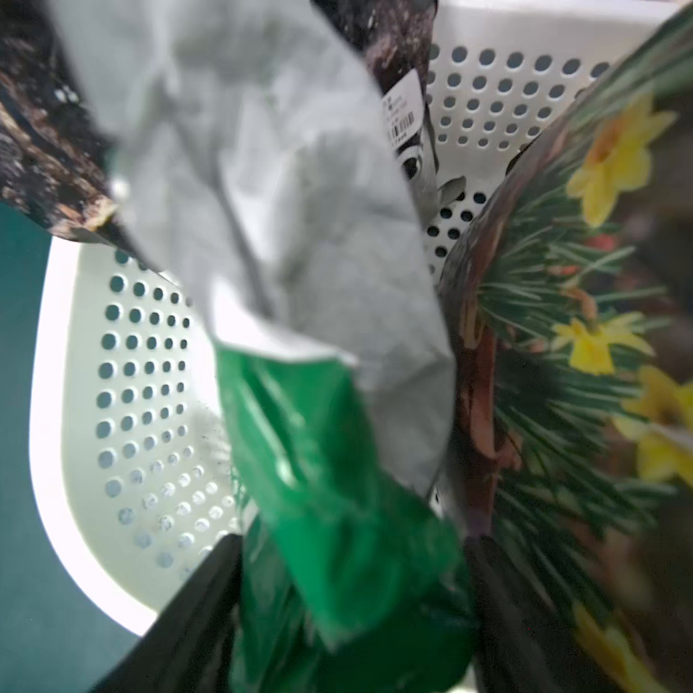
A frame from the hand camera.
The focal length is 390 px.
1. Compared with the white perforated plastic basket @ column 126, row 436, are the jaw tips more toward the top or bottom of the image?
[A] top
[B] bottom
[B] bottom
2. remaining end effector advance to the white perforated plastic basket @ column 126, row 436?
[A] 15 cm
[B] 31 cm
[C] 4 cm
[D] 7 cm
[D] 7 cm
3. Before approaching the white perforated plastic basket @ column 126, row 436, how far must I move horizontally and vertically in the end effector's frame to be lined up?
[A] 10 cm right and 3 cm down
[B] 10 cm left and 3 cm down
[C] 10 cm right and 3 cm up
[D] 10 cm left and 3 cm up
[B] 10 cm left and 3 cm down
